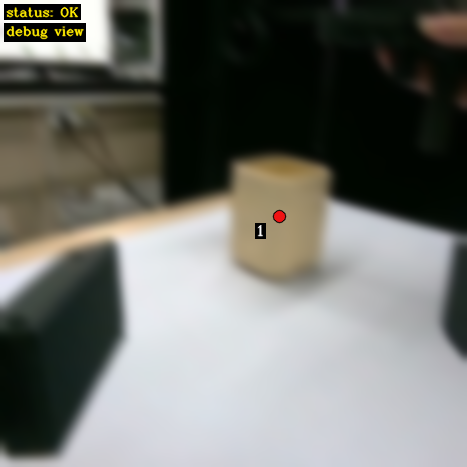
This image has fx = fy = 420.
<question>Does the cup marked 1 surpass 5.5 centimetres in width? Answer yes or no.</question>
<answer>yes</answer>
